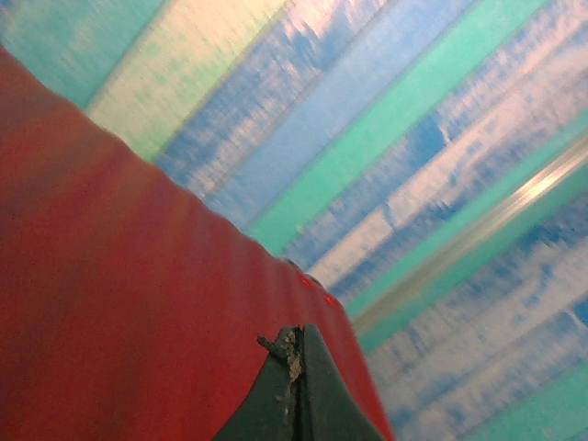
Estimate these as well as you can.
What's the depth to pixel [448, 376] (mm)?
Answer:
I'd estimate 748 millimeters.
Pixel [448, 376] from pixel [475, 77], distance (mm)?
Answer:
Just about 585 millimeters.
Determine whether pixel [475, 77] or pixel [464, 413] is closer to the camera.
Answer:
That's pixel [475, 77].
